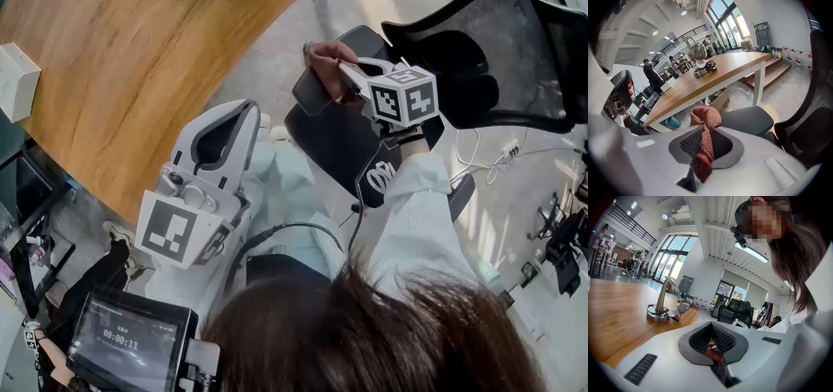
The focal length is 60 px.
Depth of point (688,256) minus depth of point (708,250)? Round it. about 58 cm
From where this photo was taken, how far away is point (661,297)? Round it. about 28 cm
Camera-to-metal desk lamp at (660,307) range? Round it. about 28 cm
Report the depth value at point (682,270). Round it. about 301 cm
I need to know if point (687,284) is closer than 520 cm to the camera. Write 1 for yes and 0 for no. 1
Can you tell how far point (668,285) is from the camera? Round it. about 285 cm
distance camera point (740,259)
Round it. about 221 cm
